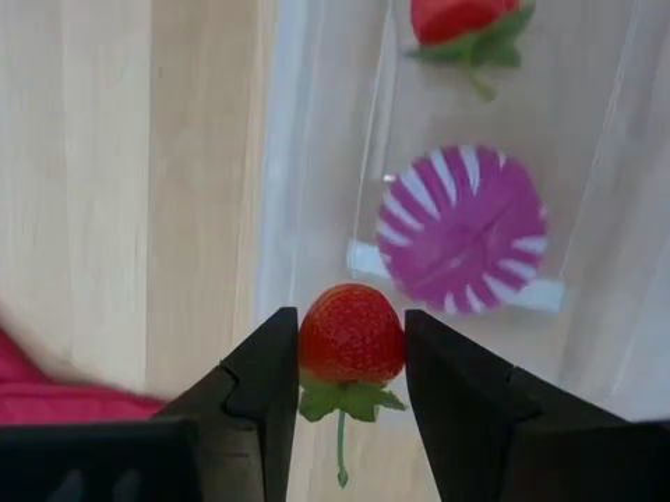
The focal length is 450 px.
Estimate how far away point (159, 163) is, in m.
0.202
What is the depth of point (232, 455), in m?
0.049
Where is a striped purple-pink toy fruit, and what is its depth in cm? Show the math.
Location: (462, 227)
Edge pixels: (425, 154), (497, 306)
Span in the image = √((497 − 425)² + (306 − 154)²) = 168 px
Actual span ≈ 5.2 cm
Depth = focal length × actual span / span in the image = 450 × 5.2 / 168 = 13.9 cm
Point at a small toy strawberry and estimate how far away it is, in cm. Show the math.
Location: (466, 29)
Edge pixels: (419, 46), (517, 51)
Span in the image = √((517 − 419)² + (51 − 46)²) = 98 px
Actual span ≈ 3.2 cm
Depth = focal length × actual span / span in the image = 450 × 3.2 / 98 = 14.7 cm
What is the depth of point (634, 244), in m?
0.157
